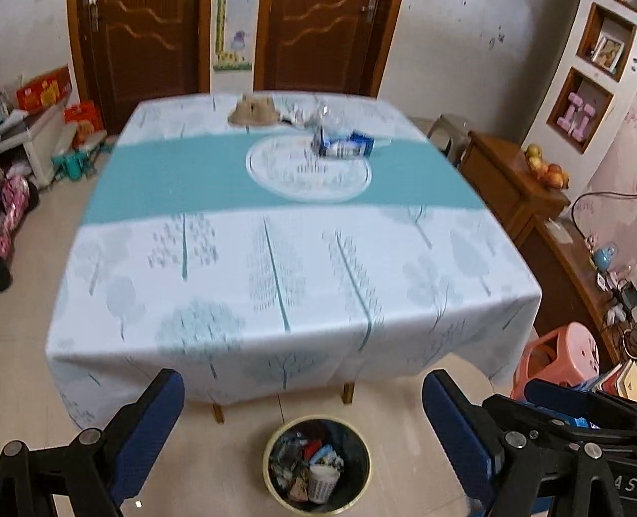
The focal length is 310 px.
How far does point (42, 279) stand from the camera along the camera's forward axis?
0.951 m

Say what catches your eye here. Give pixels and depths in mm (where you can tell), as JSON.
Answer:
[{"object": "pink stool", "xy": [564, 355]}, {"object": "blue label", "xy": [342, 140], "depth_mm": 499}, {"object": "checked paper cup", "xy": [324, 483], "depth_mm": 597}, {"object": "desk", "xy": [291, 259], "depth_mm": 352}]

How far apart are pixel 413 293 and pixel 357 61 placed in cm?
231.6

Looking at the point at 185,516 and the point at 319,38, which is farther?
the point at 319,38

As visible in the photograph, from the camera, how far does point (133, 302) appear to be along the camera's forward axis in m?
0.282

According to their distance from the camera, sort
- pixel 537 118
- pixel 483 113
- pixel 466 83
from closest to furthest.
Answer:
pixel 537 118 → pixel 466 83 → pixel 483 113

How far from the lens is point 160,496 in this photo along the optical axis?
581 mm

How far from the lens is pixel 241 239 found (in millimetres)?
361

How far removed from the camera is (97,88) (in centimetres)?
152.5

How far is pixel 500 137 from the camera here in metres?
2.732

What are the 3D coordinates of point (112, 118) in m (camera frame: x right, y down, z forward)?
(-1.502, -1.096, 1.786)

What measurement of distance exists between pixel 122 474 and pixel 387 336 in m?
0.311

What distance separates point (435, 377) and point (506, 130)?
138.64 inches

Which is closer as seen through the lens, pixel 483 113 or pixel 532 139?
pixel 532 139

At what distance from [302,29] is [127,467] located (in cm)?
237.1

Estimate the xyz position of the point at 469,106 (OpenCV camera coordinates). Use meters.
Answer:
(1.394, -1.418, 2.388)

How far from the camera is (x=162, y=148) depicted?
0.477 meters

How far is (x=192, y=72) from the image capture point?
176.3cm
